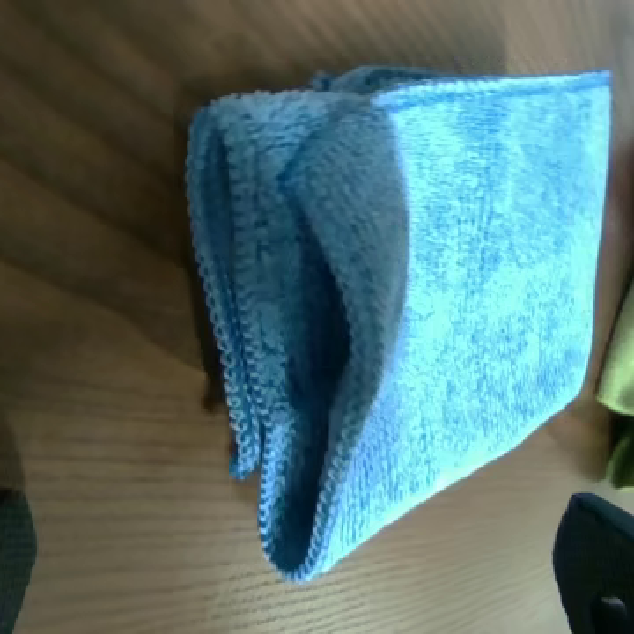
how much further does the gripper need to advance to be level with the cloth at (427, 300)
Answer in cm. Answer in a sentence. Counting only the direction the gripper points, the cloth at (427, 300) is ahead of the jaw tips by 5.8 cm.
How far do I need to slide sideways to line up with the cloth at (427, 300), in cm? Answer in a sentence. The TCP must translate sideways to align with the cloth at (427, 300), by 3.5 cm to the right.
